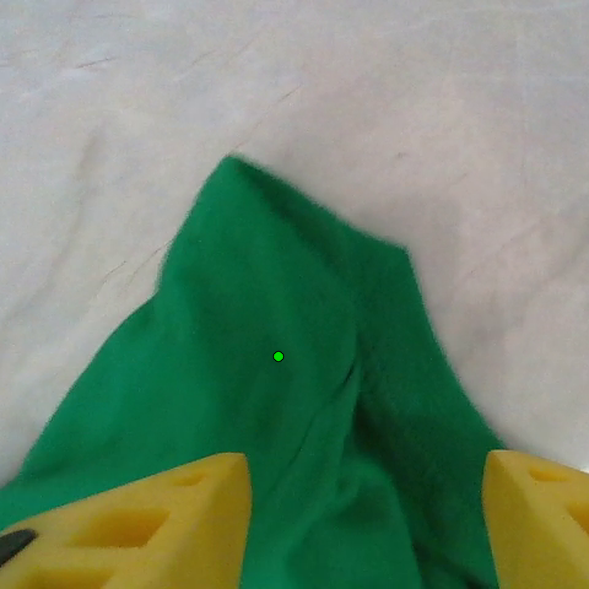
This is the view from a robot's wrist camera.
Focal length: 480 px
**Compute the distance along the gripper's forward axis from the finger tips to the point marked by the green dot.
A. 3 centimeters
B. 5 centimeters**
B

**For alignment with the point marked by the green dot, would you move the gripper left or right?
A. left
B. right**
A

